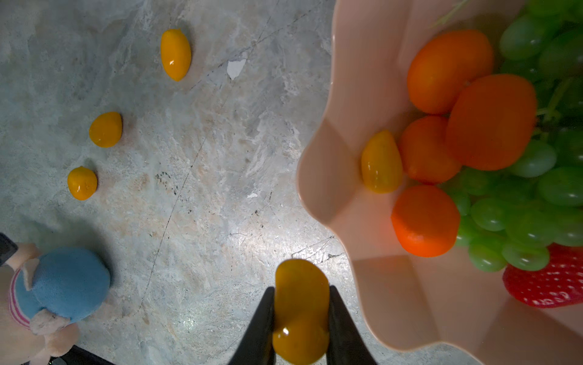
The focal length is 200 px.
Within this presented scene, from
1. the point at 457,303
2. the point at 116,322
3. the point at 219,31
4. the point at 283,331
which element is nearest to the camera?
the point at 283,331

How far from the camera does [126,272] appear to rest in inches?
10.65

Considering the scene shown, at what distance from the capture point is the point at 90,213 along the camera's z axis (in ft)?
0.885

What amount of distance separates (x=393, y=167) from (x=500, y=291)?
0.103 meters

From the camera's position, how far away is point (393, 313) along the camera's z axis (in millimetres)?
128

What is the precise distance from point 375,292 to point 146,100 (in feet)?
0.893

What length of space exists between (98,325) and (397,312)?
1.364 ft

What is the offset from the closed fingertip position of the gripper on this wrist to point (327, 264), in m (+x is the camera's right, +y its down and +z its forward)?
(0.029, 0.025, 0.102)

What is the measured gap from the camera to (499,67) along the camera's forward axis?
11.3cm

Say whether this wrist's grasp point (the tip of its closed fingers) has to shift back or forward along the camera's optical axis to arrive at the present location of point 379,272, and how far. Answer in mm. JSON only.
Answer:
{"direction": "forward", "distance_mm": 42}

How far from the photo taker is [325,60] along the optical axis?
0.554 ft

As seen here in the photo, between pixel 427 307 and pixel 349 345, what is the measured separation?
10.1 centimetres

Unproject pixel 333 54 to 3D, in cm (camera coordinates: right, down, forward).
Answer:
(2.0, -6.3, 11.2)

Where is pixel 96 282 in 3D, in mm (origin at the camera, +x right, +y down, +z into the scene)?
(-245, 116, 250)

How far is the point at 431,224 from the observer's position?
121mm

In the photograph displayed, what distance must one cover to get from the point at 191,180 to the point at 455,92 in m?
0.233

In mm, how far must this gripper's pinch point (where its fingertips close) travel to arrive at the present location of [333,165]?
73

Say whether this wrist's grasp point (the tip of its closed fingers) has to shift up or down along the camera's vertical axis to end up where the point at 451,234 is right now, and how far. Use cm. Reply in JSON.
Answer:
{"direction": "up", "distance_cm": 2.1}

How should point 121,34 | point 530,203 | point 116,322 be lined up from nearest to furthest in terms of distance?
point 530,203, point 121,34, point 116,322

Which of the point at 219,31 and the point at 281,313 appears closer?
the point at 281,313

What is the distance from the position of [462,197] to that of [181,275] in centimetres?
28.9

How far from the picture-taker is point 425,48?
0.390 ft

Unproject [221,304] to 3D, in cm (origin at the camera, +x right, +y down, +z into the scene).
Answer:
(-8.6, 13.4, 23.7)

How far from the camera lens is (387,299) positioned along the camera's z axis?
13.1 centimetres

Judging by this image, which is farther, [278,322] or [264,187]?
[264,187]

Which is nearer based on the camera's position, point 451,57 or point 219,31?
point 451,57

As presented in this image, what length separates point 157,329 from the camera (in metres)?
0.272
